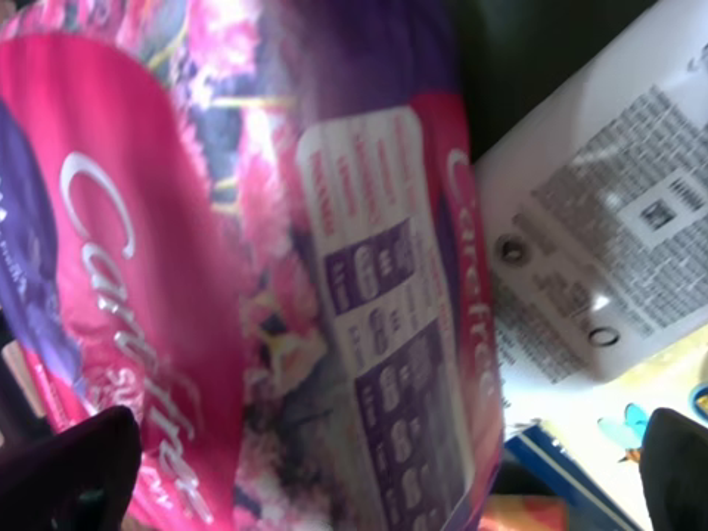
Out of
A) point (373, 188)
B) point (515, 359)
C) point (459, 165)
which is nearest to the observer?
point (373, 188)

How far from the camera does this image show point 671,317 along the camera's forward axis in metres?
0.094

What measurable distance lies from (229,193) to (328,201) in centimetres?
1.3

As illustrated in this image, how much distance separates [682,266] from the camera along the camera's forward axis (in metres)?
0.088

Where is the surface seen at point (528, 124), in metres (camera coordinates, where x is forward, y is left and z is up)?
(0.099, -0.037, 0.030)

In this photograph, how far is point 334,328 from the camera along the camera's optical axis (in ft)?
0.224

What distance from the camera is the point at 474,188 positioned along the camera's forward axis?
0.099 m

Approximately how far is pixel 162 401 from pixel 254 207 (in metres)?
0.050

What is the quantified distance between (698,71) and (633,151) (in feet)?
0.052

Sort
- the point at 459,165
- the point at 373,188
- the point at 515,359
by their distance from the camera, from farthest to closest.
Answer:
the point at 515,359
the point at 459,165
the point at 373,188

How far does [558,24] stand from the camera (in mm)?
105

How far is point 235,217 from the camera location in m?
0.066

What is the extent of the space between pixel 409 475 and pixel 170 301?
1.92 inches

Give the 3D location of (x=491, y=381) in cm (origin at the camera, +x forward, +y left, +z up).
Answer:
(10.2, -3.0, -2.5)

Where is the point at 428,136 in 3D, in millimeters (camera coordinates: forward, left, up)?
(79, -13, 22)

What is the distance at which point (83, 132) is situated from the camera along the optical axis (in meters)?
0.080

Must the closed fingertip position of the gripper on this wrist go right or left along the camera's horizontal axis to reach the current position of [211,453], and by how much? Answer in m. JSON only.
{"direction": "left", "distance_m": 0.031}

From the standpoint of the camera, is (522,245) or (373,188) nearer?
(373,188)

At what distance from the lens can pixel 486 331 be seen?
0.326 ft

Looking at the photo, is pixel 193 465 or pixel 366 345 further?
pixel 193 465

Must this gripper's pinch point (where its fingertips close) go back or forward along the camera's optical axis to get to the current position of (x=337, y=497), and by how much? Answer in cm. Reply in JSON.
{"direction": "back", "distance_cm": 2.1}

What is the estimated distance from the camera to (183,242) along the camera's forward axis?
7.3 centimetres

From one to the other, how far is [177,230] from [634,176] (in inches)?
3.18

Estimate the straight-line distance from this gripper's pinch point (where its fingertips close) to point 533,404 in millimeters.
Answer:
49

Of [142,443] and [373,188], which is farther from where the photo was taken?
[142,443]

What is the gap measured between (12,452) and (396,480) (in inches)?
4.96

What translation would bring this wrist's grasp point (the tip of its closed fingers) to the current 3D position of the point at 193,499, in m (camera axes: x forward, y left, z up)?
(0.004, 0.037, -0.014)
